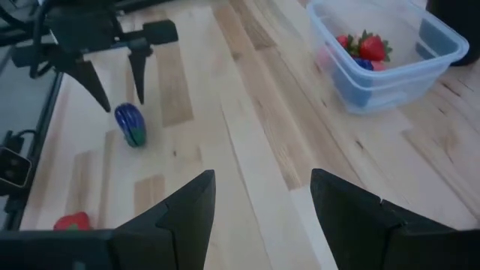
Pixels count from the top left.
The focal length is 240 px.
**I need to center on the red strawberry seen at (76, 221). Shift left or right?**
Left.

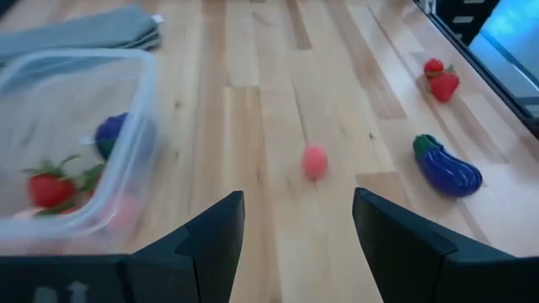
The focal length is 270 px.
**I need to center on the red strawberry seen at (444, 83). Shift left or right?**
Right.

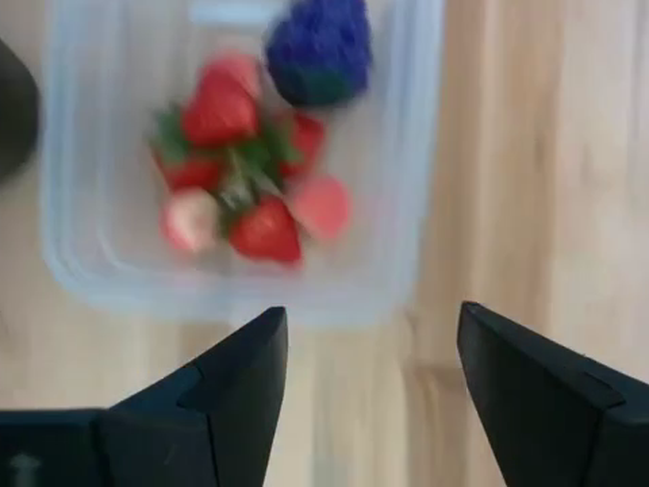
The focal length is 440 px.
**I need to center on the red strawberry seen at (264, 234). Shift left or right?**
Left.

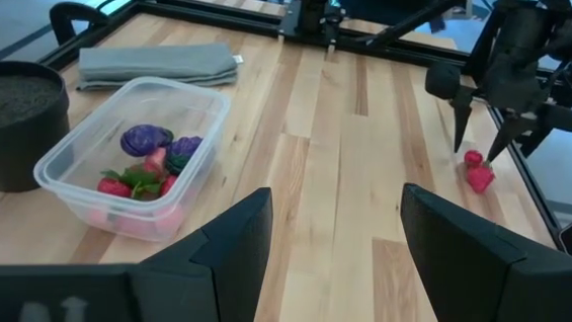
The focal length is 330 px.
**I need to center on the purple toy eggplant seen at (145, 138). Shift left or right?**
Left.

